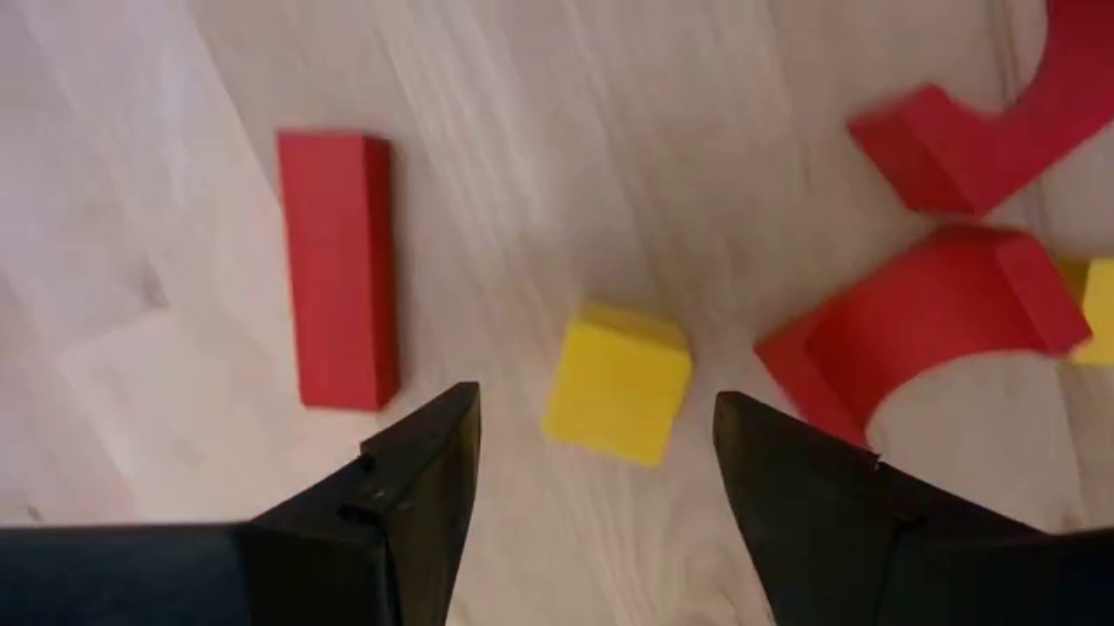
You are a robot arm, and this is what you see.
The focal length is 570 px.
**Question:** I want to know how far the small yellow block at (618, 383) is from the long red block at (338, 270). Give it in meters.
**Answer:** 0.079 meters

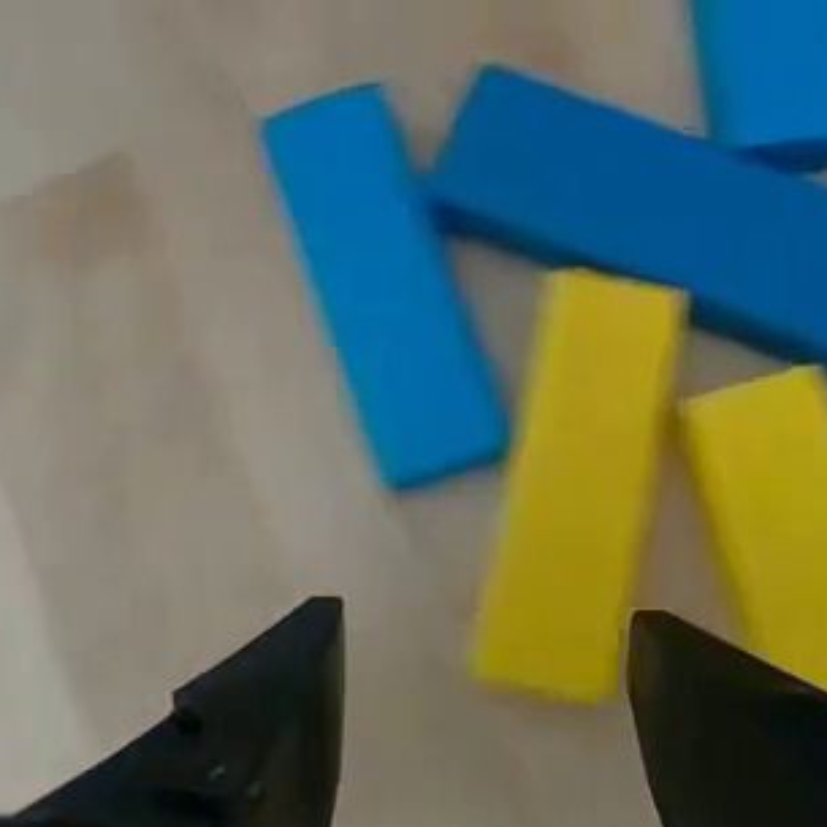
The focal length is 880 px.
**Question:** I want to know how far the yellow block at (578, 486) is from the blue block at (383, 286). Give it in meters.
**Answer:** 0.050 meters

